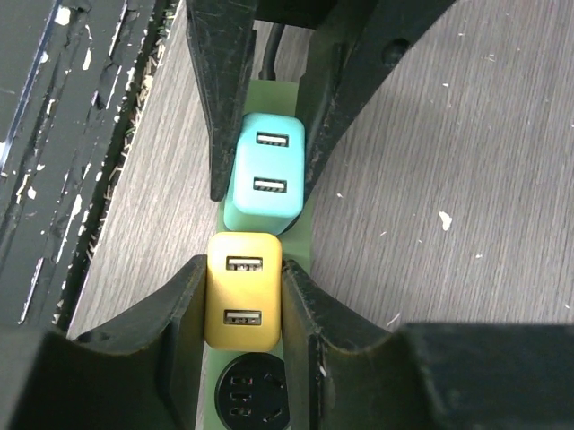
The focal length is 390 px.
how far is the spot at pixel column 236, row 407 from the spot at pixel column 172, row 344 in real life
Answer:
Looks like 9.9 cm.
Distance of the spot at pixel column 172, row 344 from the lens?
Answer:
That's 8.5 cm.
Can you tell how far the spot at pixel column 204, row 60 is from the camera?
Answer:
Its depth is about 11.6 cm.
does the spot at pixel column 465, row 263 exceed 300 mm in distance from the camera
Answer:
no
